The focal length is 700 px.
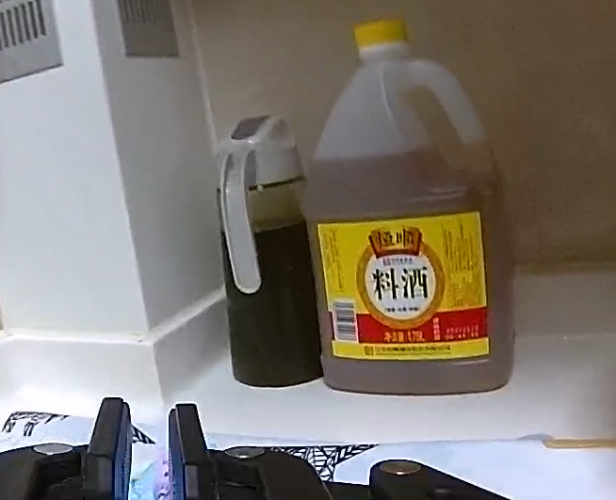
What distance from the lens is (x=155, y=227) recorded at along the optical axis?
0.531 metres

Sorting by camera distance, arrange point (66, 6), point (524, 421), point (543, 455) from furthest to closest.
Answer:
point (66, 6) → point (524, 421) → point (543, 455)

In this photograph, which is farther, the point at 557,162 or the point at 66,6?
the point at 557,162

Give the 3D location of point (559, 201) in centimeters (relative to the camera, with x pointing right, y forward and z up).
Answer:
(20.1, 53.7, 3.8)

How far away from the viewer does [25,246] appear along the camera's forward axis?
53.6 cm

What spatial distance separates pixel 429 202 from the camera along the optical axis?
45.7 cm

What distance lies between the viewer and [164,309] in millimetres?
536

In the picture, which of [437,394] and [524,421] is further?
[437,394]

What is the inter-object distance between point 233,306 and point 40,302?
0.159 metres

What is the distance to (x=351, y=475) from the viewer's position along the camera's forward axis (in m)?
0.352

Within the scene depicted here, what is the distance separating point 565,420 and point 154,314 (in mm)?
305

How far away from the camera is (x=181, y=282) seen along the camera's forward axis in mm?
557

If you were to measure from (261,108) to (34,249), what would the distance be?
0.740 ft

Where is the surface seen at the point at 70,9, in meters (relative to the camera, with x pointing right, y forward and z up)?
(-0.169, 0.477, 0.178)

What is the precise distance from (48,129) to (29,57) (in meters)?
0.058

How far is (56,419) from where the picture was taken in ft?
1.567

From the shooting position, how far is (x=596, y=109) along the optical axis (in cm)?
51.2

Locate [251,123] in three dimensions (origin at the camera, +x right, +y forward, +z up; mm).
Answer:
(-42, 536, 97)

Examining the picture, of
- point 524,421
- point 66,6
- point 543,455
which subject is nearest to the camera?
point 543,455

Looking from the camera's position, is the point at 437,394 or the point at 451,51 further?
the point at 451,51

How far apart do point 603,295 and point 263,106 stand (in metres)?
0.324

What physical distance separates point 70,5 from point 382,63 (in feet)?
0.753

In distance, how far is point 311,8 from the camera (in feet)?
1.859
